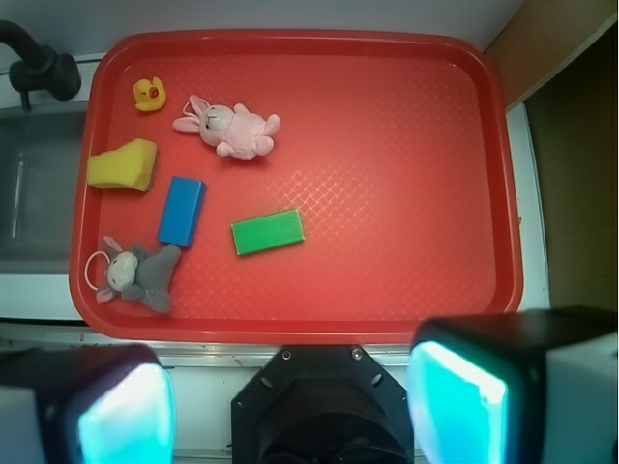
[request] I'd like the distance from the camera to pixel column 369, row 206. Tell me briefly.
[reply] Close to 29 cm.
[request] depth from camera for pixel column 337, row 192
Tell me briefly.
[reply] Depth: 29 cm.
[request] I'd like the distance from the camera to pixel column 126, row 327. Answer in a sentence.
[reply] It's 27 cm away.
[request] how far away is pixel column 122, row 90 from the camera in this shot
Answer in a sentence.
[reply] The camera is 31 cm from pixel column 122, row 90.
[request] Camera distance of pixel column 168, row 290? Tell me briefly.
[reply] Depth: 28 cm.
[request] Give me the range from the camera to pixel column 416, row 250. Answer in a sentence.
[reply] The depth is 29 cm.
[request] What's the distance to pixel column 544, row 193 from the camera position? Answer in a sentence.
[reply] The depth is 30 cm.
